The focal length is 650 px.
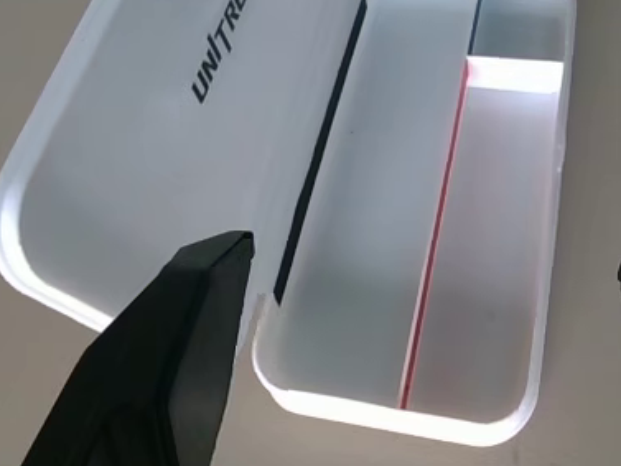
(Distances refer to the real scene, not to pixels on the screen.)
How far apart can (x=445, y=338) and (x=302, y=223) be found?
69 mm

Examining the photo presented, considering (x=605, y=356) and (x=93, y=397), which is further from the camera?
(x=605, y=356)

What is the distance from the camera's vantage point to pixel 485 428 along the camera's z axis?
0.607 feet

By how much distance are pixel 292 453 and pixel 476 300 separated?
7.6cm

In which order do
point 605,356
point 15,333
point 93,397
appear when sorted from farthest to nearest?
point 15,333, point 605,356, point 93,397

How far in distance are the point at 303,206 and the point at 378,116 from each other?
0.159 ft

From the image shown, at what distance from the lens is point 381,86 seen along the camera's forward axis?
0.262 m

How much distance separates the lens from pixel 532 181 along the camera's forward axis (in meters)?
0.223

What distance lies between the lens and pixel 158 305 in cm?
9.3

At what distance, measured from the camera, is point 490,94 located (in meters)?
0.248

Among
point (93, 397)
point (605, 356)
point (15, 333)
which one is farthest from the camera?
point (15, 333)

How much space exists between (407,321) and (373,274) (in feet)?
0.070

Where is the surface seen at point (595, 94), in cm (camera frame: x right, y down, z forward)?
(10.9, -5.4, 23.8)

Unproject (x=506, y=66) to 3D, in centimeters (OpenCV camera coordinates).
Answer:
(7.6, -6.5, 24.4)

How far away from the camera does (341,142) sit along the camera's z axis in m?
0.252

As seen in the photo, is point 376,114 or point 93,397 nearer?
point 93,397

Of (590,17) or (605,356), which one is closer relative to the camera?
(605,356)

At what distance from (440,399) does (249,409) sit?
2.41 inches

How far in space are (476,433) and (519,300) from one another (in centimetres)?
4.5

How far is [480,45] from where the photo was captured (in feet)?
0.868

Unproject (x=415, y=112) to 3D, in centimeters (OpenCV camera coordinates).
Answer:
(4.2, -4.7, 25.2)

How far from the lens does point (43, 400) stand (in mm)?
231

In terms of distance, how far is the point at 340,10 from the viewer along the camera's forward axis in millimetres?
275
